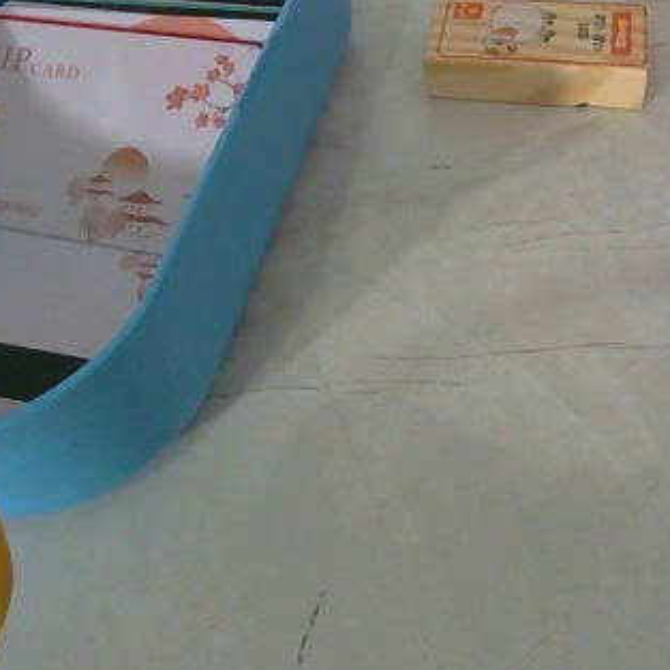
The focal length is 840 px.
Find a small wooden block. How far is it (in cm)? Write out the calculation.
Pixel: (497, 50)
Edge pixels: (429, 47), (649, 56)
Size in pixels = sqrt((649 - 429)^2 + (56 - 47)^2) = 220 px
Physical size: about 6.1 cm
Distance from the camera = focal length * physical size / size in pixels = 840 * 6.1 / 220 = 23.3 cm
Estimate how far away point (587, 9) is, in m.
0.24
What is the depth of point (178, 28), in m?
0.22
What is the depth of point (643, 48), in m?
0.23
